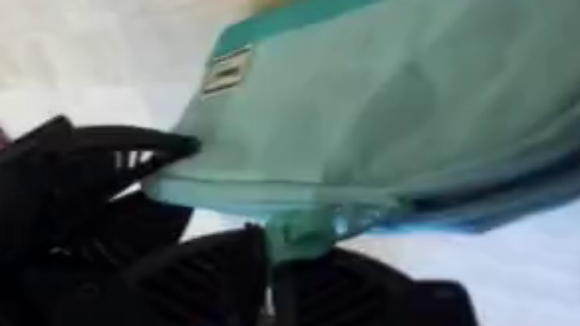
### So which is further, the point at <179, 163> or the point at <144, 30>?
The point at <144, 30>

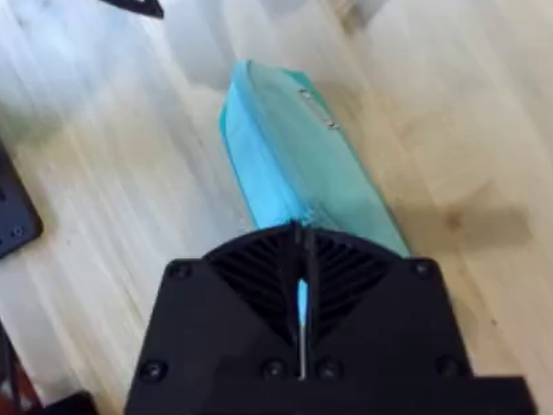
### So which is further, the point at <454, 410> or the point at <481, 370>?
The point at <481, 370>

